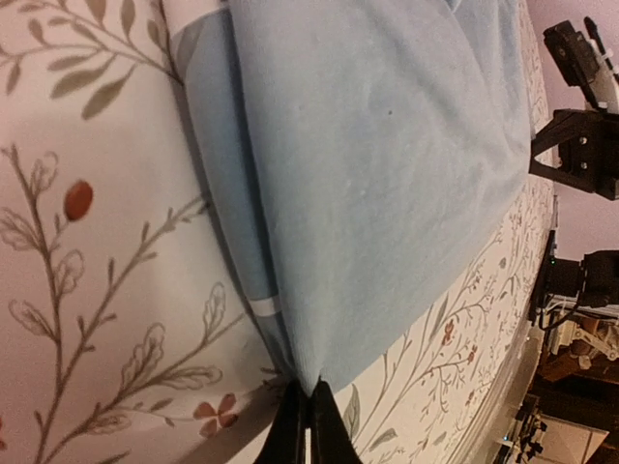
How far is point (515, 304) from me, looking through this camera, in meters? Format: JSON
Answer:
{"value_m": 0.322}
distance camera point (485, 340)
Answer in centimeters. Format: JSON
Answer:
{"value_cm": 24.2}
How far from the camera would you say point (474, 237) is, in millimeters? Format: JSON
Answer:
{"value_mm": 174}
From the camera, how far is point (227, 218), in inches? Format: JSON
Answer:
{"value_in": 2.9}
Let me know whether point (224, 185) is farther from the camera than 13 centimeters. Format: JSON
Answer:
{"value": false}
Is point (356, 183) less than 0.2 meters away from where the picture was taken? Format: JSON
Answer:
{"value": true}
